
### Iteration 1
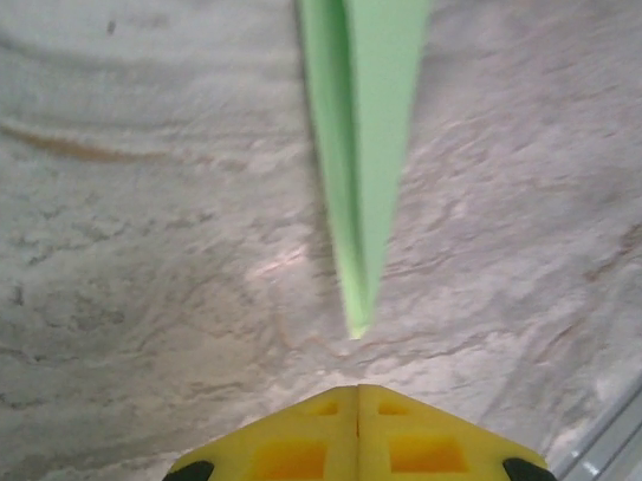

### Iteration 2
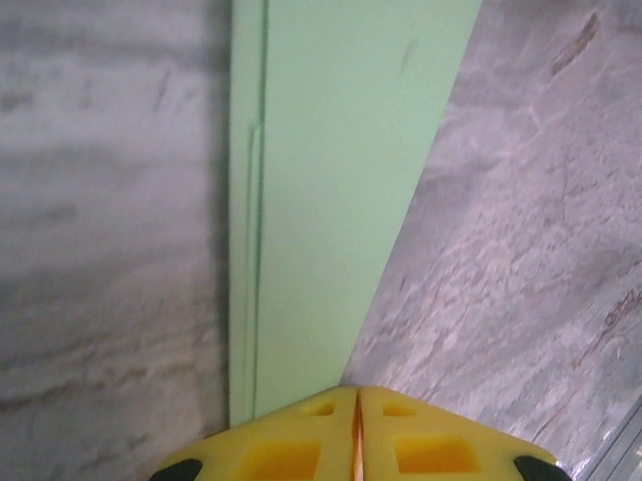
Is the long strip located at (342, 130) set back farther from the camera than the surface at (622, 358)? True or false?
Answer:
False
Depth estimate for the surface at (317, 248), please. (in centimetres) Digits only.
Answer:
7.5
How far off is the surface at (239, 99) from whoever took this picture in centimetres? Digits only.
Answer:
6.1
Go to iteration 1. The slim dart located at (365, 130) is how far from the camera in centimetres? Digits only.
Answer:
9.9
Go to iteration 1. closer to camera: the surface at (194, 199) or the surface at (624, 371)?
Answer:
surface at (194, 199)
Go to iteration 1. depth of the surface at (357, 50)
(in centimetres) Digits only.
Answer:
9.5
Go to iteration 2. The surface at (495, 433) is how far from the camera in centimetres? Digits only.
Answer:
6.8
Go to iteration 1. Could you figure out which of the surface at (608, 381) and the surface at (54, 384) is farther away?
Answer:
surface at (608, 381)
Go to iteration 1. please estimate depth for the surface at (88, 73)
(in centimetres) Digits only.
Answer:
7.4
